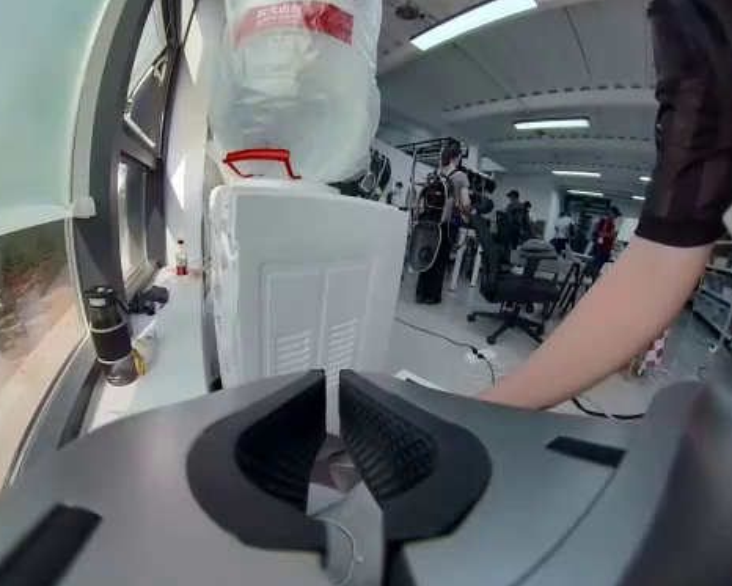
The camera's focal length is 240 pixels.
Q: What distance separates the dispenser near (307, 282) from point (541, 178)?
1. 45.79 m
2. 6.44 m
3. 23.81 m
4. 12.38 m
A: 2.
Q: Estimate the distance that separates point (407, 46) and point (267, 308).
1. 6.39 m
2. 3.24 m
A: 2.
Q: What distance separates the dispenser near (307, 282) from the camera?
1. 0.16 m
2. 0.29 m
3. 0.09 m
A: 2.
